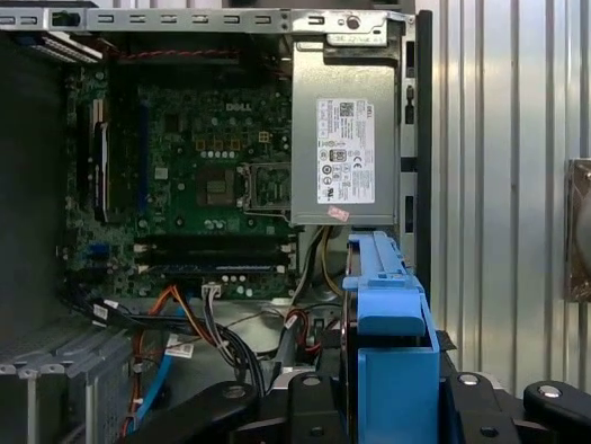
Judging by the image, how wide do you think the power supply is? No need to be exact. Use a full sentence.
The real width of the power supply is roughly 3 in.

need distance the power supply near (342, 144) to the disk near (384, 321)
No need to be exact. Use a full sentence.
From the power supply to the disk it is 9 in.

real length of the power supply? No need to be exact. Use a full sentence.
Tip to tip, the power supply measures about 5 in.

Is the power supply or is the disk the farther one from the camera? Use a full sentence.
In this photo, of the power supply and the disk, the more distant one is the power supply.

